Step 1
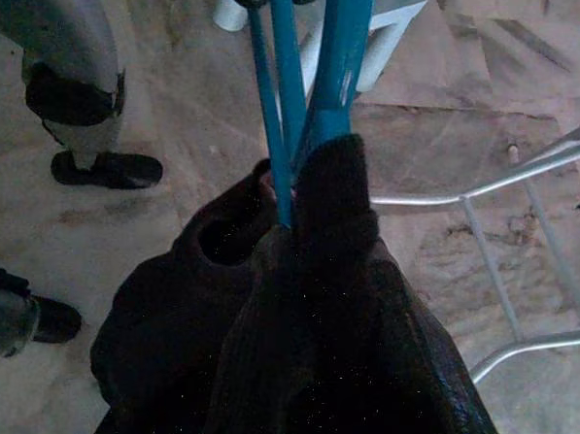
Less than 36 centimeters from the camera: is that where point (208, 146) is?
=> no
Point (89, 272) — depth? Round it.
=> 68 centimeters
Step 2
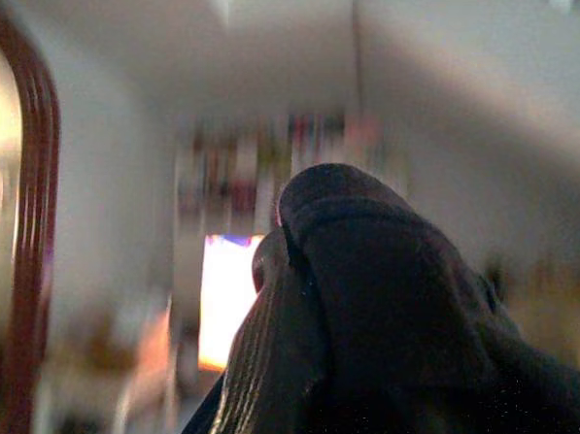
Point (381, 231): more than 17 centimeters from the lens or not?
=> no
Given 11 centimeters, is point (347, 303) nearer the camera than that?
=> yes
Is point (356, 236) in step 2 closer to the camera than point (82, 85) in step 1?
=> yes
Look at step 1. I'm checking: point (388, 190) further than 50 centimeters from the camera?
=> yes
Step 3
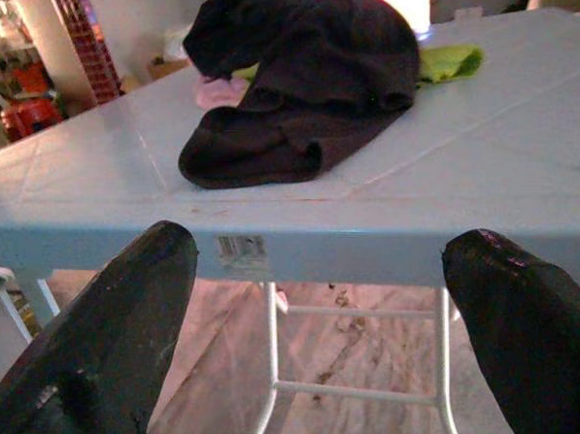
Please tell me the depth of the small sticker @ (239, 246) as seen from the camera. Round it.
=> 22 centimeters
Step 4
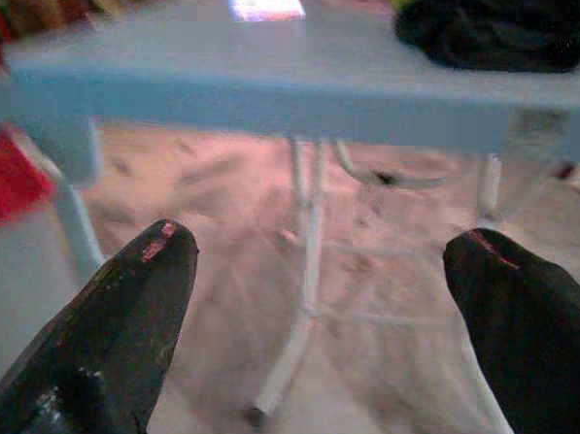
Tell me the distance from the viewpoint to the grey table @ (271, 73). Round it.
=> 25 centimeters
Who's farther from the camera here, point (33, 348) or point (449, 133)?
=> point (449, 133)
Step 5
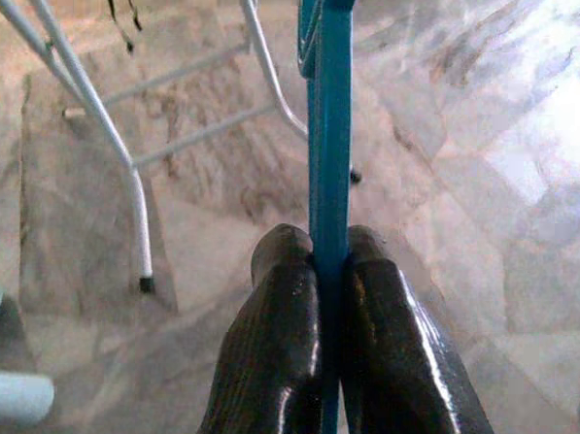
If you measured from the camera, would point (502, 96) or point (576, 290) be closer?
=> point (576, 290)
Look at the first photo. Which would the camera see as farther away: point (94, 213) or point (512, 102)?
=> point (512, 102)
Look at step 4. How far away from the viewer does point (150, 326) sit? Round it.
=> 7 centimeters
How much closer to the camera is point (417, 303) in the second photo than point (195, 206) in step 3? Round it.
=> 18 centimeters
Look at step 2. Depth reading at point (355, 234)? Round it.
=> 7 centimeters
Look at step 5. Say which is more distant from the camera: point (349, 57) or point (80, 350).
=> point (80, 350)
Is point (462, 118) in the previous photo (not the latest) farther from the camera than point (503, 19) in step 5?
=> no
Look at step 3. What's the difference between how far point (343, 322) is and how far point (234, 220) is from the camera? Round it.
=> 90 centimeters
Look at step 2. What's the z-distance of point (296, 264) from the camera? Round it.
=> 7 centimeters
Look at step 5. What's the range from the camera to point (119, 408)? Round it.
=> 66 centimeters
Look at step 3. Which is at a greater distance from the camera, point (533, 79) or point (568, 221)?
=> point (533, 79)
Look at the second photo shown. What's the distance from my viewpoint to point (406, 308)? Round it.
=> 6 centimeters
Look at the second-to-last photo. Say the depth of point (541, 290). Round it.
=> 7 centimeters
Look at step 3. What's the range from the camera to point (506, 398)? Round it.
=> 8 centimeters
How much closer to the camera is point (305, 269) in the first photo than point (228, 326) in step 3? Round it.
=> 113 centimeters
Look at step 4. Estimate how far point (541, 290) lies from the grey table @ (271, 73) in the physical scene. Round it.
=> 22 centimeters
